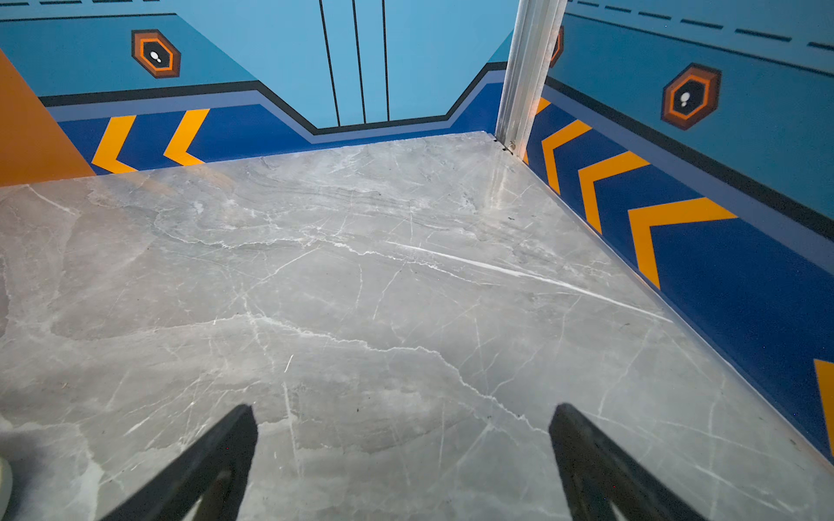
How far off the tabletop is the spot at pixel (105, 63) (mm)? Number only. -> 104
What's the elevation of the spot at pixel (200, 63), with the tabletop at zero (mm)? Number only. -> 98
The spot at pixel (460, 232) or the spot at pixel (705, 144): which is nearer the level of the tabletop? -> spot at pixel (460, 232)
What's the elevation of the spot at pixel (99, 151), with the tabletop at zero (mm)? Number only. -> 16
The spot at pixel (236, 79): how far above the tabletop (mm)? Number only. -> 80
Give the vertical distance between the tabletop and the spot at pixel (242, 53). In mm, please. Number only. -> 105
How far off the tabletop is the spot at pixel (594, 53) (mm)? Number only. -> 109
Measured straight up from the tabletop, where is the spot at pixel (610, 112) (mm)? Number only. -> 68
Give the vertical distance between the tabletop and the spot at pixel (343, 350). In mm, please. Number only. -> 0
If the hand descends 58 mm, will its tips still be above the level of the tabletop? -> yes
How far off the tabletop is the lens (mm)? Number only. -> 186
